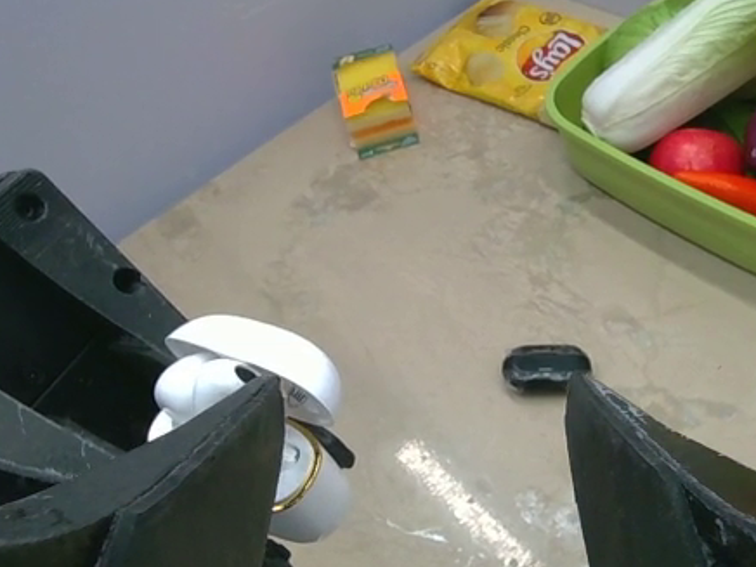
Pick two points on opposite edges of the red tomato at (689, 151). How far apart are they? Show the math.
True size ≈ 6.8 cm
Edges: (652, 152), (740, 150)
Size in pixels = √((740 - 652)² + (152 - 150)²) = 88 px
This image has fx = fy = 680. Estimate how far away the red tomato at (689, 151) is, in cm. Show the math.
Depth = focal length × true size / size in pixels = 680 × 6.8 / 88 = 52.5 cm
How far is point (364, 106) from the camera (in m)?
0.720
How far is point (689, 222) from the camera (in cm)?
55.8
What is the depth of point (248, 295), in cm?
64.9
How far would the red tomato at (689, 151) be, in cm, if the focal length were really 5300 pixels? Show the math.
Depth = focal length × true size / size in pixels = 5300 × 6.8 / 88 = 409.5 cm
